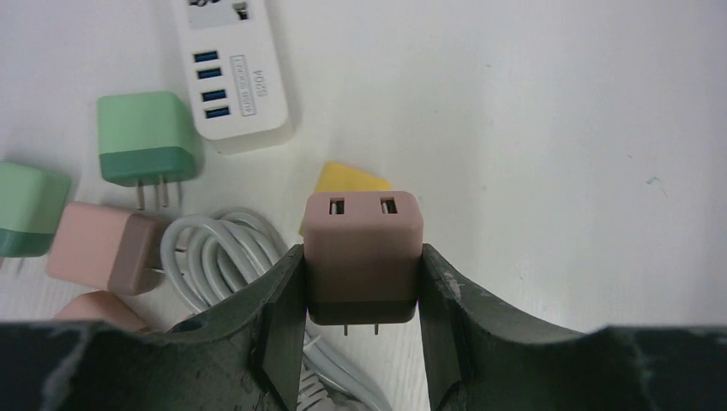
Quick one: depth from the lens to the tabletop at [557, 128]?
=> 252 millimeters
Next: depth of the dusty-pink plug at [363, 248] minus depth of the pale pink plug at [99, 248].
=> -65 millimeters
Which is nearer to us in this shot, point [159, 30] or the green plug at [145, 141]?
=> the green plug at [145, 141]
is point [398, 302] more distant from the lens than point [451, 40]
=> no
